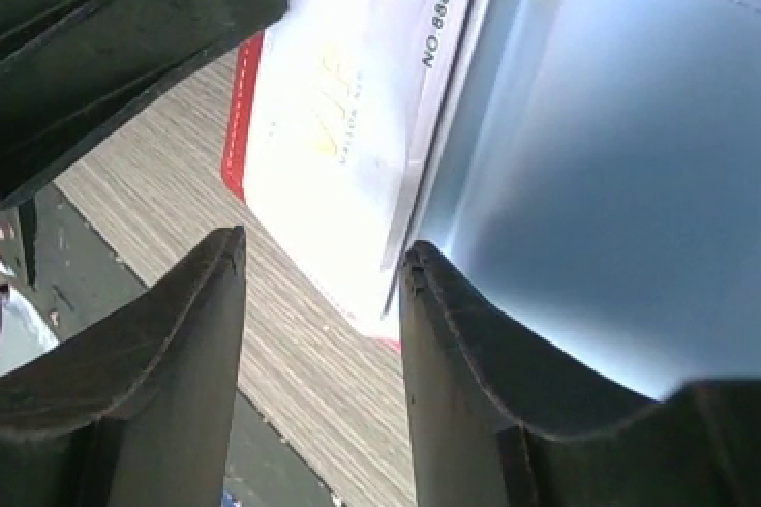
(1) How far is the card holder at [706, 176] laterally from where the fingertips are?
Solution: Right 54 mm.
(2) Tell me the distance from the camera to the card holder at [706, 176].
Solution: About 112 mm.
